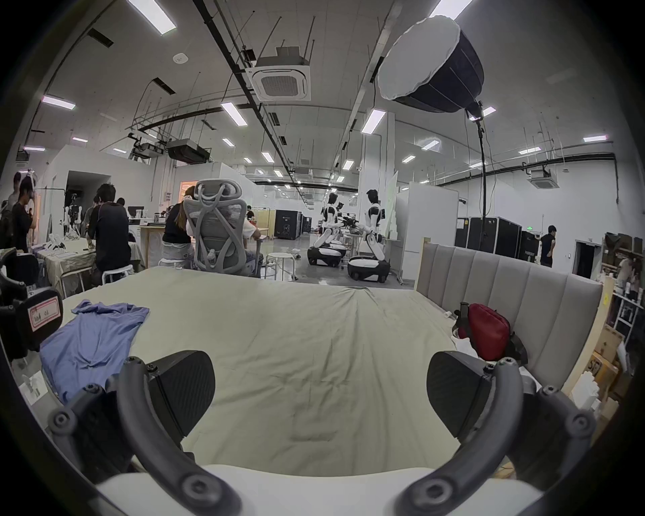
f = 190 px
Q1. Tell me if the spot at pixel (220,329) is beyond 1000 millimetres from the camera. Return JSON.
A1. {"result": false}

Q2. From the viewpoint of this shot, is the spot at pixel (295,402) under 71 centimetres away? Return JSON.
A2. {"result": true}

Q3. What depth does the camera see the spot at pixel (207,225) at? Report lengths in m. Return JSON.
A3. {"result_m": 1.240}

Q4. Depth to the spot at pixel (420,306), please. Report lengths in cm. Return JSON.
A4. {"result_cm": 93.9}

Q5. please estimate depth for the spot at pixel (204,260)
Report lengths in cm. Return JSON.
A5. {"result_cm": 130.2}

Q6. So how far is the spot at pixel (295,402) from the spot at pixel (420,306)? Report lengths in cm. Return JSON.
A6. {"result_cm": 84.5}

